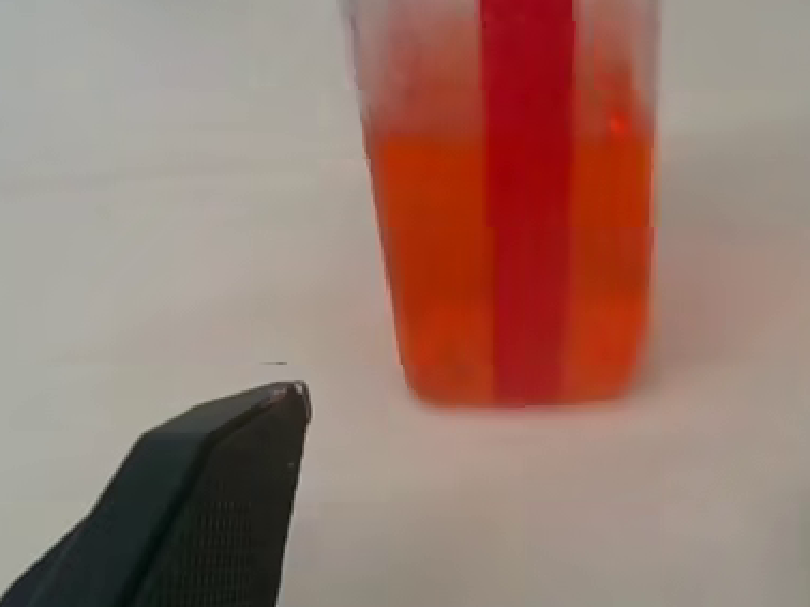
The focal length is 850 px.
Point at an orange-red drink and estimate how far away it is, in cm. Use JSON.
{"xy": [519, 269], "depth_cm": 12.6}
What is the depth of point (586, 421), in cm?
14.0
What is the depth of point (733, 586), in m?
0.110
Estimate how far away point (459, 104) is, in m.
0.112
